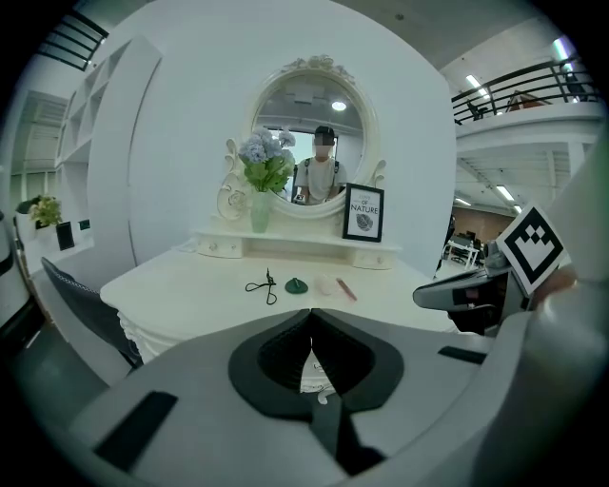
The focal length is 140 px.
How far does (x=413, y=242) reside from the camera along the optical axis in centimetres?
64.1

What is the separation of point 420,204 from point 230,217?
2.824 feet

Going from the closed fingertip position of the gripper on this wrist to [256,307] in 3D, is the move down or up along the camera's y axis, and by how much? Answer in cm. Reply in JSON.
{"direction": "down", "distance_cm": 7.4}

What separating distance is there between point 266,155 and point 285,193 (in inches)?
10.55

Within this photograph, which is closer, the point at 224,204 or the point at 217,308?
the point at 217,308

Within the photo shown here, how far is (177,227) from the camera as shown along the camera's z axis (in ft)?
1.75

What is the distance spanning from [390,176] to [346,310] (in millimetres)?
550

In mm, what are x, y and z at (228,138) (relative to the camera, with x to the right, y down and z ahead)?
(-297, -396, 442)

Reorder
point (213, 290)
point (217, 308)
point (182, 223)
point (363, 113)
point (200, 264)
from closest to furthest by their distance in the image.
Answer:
1. point (217, 308)
2. point (213, 290)
3. point (200, 264)
4. point (363, 113)
5. point (182, 223)

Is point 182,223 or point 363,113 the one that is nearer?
point 363,113

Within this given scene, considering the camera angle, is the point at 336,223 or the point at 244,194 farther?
the point at 336,223

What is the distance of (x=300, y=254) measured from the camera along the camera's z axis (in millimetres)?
554

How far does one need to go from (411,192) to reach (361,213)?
318mm

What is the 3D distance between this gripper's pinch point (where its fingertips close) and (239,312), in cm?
19.6

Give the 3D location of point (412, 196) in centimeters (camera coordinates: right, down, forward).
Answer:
(49.7, -21.2, 56.8)

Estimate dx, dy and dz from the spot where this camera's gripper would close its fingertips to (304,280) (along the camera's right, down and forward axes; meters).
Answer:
(-0.014, 0.050, 0.267)

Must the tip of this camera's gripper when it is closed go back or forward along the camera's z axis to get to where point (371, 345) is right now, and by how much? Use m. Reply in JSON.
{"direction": "back", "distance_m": 0.053}

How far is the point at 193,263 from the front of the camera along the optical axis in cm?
36.7

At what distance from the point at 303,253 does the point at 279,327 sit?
1.608 feet

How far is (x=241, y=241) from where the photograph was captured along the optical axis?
437 mm

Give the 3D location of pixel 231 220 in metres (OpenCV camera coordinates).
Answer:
(-0.288, -0.083, 0.516)

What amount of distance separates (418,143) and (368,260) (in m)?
0.62

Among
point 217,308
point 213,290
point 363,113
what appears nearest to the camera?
point 217,308

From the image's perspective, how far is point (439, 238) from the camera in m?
0.69

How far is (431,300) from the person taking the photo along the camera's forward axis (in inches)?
5.44

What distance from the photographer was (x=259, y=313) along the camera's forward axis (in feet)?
0.79

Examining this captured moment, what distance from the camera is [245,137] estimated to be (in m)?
0.43
